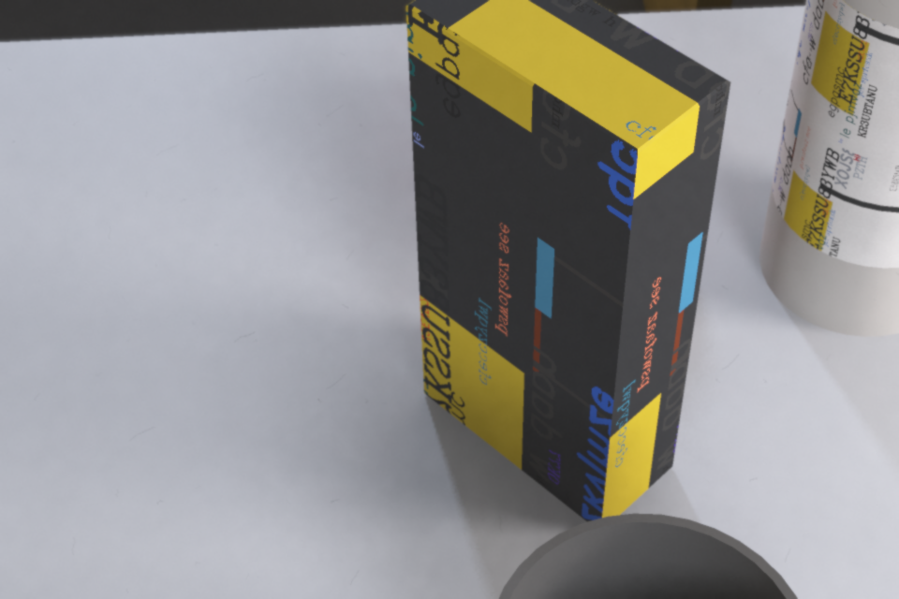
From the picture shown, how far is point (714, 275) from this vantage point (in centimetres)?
65.6

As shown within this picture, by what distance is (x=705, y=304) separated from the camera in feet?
2.119

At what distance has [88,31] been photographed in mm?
2210

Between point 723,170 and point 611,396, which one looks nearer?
point 611,396

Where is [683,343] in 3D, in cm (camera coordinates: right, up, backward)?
(7.6, -1.4, -53.6)

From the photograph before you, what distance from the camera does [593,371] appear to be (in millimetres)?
518

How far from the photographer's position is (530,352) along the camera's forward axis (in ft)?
1.773

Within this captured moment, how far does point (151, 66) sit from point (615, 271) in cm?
33.8

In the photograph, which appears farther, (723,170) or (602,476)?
(723,170)

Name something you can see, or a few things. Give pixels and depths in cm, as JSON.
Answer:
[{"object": "box", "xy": [561, 234], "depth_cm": 48.6}]

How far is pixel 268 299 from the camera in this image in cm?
65.1

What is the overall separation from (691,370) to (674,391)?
0.072 metres

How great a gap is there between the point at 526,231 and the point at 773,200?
16.6 centimetres

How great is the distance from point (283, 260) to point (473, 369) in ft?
0.401

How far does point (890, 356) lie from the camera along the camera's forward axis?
62.7 centimetres

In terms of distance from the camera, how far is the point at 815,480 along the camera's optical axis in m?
0.591

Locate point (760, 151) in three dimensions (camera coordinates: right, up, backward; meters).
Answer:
(0.133, 0.063, -0.701)
